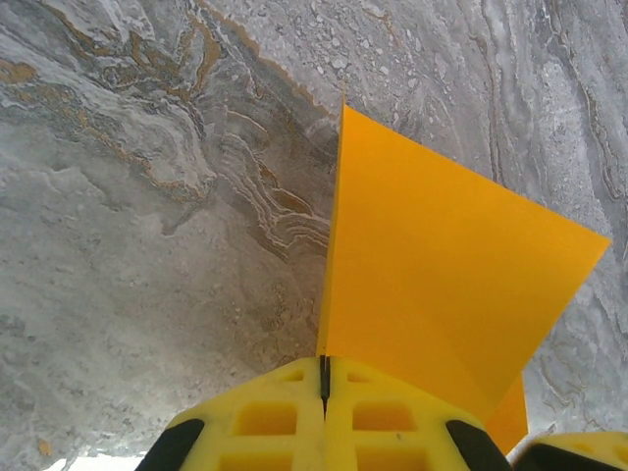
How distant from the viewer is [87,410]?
0.102m

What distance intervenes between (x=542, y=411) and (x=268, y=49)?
24.7 centimetres

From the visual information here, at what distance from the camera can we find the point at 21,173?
93 mm

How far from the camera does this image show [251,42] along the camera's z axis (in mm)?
124

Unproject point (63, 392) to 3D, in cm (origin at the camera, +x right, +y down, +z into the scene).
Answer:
(-6.7, 4.1, 9.9)

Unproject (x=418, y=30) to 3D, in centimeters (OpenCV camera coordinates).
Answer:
(4.3, -8.8, 16.4)

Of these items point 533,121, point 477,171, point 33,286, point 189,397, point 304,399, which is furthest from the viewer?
point 533,121

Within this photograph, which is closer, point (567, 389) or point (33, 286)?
point (33, 286)

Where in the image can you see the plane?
(432,265)

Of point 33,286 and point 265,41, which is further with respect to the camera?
point 265,41

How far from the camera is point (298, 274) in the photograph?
0.136 metres

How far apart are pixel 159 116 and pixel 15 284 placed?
2.23 inches

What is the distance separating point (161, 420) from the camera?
0.112m

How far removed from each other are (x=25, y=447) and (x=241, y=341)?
0.196ft

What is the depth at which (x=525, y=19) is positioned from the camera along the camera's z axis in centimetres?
20.7

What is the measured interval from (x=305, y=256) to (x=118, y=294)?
0.060 metres

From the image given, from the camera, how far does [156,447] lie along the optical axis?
0.056 meters

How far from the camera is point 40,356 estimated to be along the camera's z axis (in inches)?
3.79
